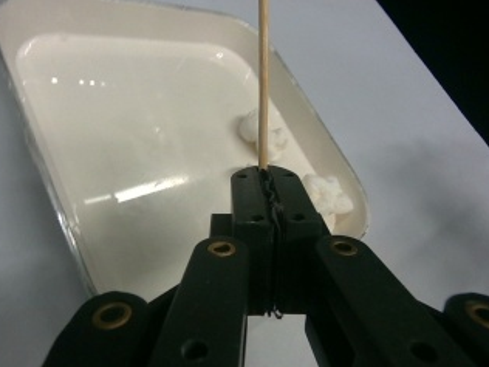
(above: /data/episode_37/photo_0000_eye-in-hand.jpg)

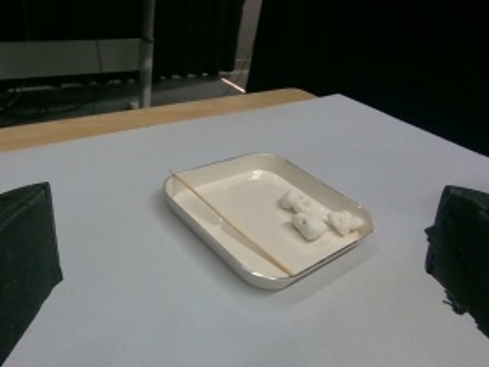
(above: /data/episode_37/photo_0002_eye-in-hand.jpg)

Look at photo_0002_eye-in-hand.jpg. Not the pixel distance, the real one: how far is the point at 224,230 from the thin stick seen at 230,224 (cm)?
0.9cm
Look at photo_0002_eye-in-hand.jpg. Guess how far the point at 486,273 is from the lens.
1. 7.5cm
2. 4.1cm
1
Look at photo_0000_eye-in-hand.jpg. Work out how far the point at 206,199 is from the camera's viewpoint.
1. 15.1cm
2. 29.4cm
1
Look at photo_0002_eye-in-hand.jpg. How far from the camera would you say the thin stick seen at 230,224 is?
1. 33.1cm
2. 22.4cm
1
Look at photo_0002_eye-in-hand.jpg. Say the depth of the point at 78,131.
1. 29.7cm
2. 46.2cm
2
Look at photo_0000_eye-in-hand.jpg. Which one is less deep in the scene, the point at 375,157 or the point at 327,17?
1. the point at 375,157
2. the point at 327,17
1
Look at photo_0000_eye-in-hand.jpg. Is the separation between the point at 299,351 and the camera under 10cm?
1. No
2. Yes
1
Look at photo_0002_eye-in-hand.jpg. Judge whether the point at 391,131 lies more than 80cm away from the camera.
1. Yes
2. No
2
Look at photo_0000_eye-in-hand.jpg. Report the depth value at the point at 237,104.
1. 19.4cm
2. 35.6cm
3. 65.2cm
1
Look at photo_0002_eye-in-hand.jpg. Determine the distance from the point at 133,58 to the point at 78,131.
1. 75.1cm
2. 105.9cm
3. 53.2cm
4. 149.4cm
4
